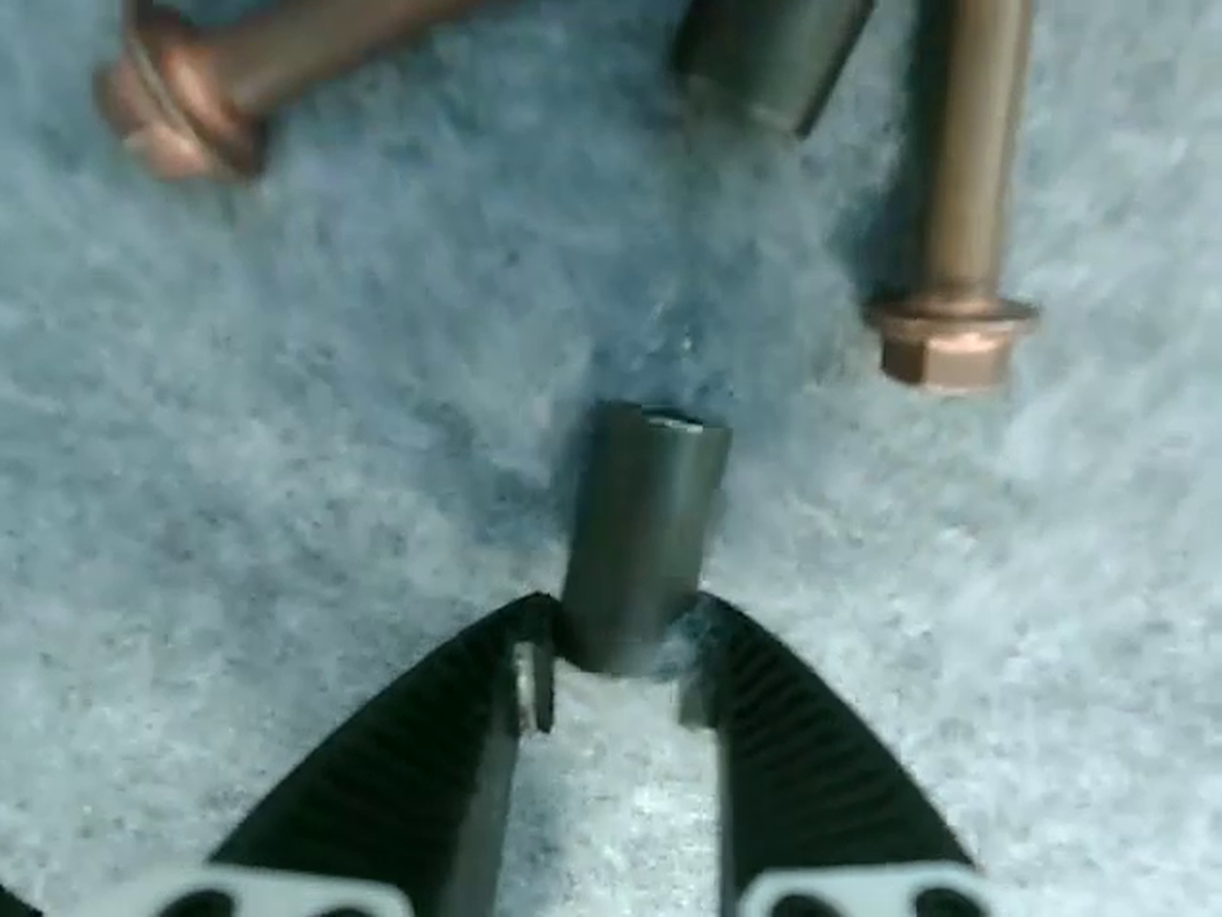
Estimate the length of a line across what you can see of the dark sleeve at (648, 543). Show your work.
Physical size ≈ 1.8 cm
Edge pixels: (573, 528), (702, 554)
Size in the image = √((702 − 573)² + (554 − 528)²) = 132 px
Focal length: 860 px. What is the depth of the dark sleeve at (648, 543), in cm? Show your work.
Depth = focal length × physical size / size in the image = 860 × 1.8 / 132 = 11.7 cm
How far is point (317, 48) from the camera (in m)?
0.10
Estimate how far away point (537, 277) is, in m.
0.11
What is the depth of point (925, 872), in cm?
7.5
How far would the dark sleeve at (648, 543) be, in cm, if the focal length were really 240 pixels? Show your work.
Depth = focal length × physical size / size in the image = 240 × 1.8 / 132 = 3.3 cm
